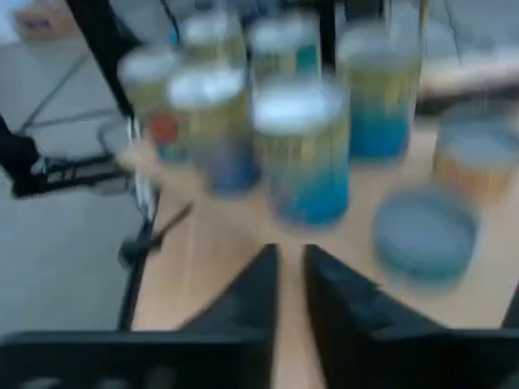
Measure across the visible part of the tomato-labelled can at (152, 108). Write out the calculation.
Real span: about 9.6 cm
Opposite edges: (149, 47), (154, 145)
Apparent span = sqrt((154 - 149)^2 + (145 - 47)^2) = 98 px
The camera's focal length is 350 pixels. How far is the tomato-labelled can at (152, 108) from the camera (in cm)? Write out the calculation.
Distance = focal length * real span / apparent span = 350 * 9.6 / 98 = 34.3 cm
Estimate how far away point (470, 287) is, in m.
0.220
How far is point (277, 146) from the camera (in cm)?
22.9
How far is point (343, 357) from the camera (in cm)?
7.2
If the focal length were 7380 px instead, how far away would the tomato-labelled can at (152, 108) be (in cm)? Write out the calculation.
Distance = focal length * real span / apparent span = 7380 * 9.6 / 98 = 722.9 cm
